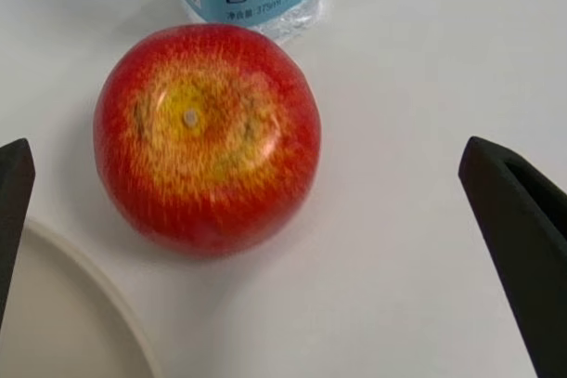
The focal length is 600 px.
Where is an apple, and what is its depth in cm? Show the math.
Location: (209, 138)
Endpoints: (207, 24), (207, 257)
Size in pixels = 257 - 24 = 233 px
Real size: about 7.3 cm
Depth = focal length * real size / size in pixels = 600 * 7.3 / 233 = 18.8 cm
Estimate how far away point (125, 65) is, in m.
0.187
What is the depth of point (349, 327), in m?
0.216
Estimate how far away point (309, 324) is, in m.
0.218
